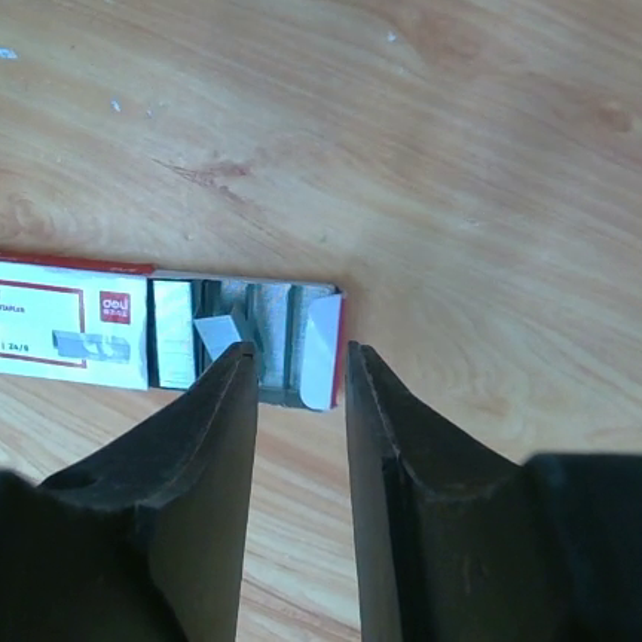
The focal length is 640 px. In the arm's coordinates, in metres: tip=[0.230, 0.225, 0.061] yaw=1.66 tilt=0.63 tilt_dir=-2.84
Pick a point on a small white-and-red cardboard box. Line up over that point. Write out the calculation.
Small white-and-red cardboard box: at (110, 323)
Going straight down, the gripper lands at: (303, 305)
Error right in the picture ≈ -0.060 m
Error up in the picture ≈ -0.008 m
Picture right, in the arm's axes = (cos(yaw), sin(yaw)) = (cos(1.66), sin(1.66)) = (-0.089, 0.996)
Picture up, in the arm's axes = (-sin(yaw), cos(yaw)) = (-0.996, -0.089)
Move = error right × picture right + error up × picture up = -0.060 × (-0.089, 0.996) + (-0.008) × (-0.996, -0.089) = (0.013, -0.059) m
Target = tip + move = (0.230, 0.225) + (0.013, -0.059) = (0.243, 0.166) m
Distance to move = √(0.013² + (-0.059)²) = 0.060 m
Lined up to begin with (within 0.02 m)? 0.060 ≥ 0.02, so no
